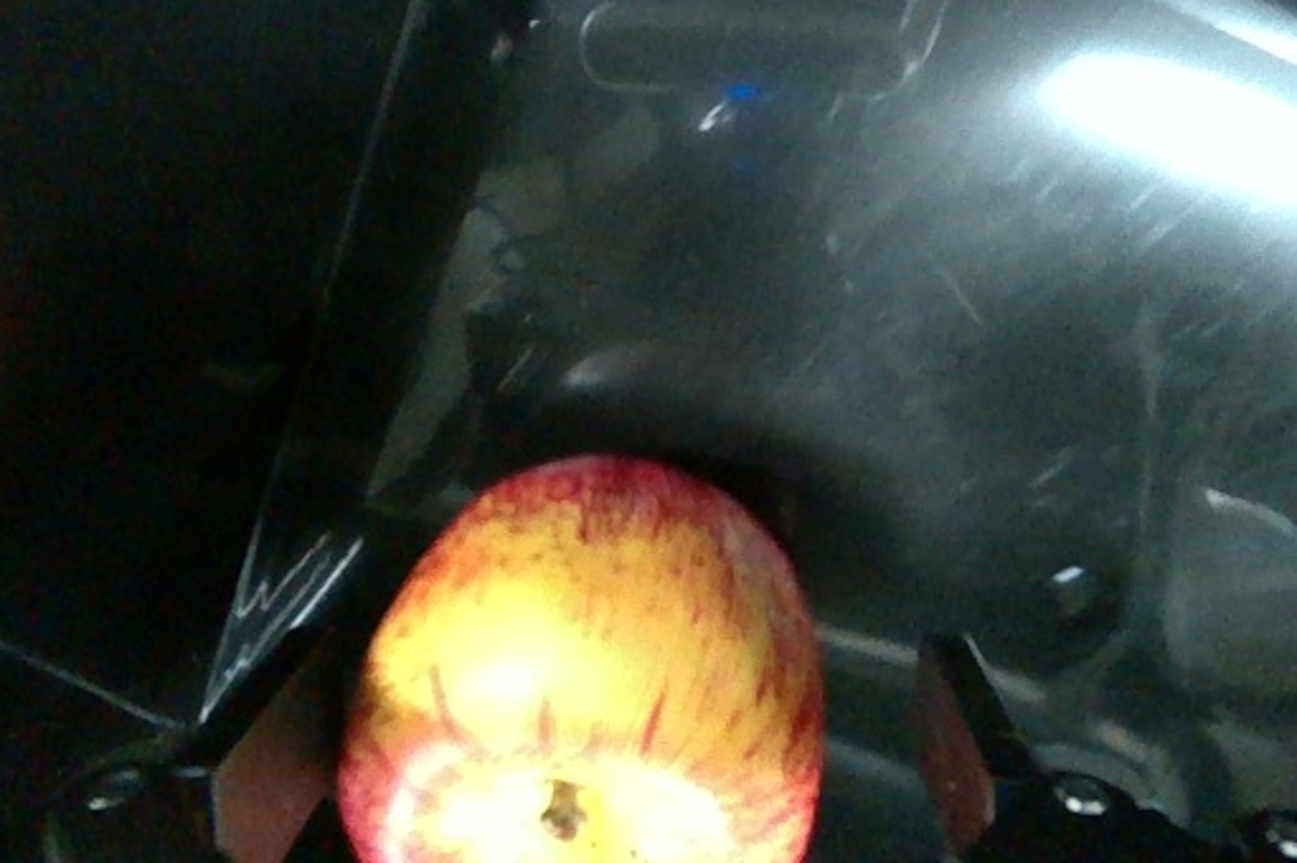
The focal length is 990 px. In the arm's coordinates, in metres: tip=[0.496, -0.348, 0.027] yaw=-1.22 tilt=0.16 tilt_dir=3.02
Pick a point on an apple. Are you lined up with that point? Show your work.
Apple: at (595, 686)
Where the gripper would land: (629, 687)
Error right in the image: about 0.000 m
Error up in the image: about 0.021 m
Image right, in the arm's axes = (cos(yaw), sin(yaw)) = (cos(-1.22), sin(-1.22)) = (0.344, -0.939)
Image up, in the arm's axes = (-sin(yaw), cos(yaw)) = (0.939, 0.344)
Move = error right * image right + error up * image up = 0.000 * (0.344, -0.939) + 0.021 * (0.939, 0.344) = (0.020, 0.007) m
New position = tip + move = (0.496, -0.348) + (0.020, 0.007) = (0.516, -0.341) m
Distance to move = sqrt(0.020^2 + 0.007^2) = 0.021 m
Lined up (within 0.02 m)? 0.021 >= 0.02, so no
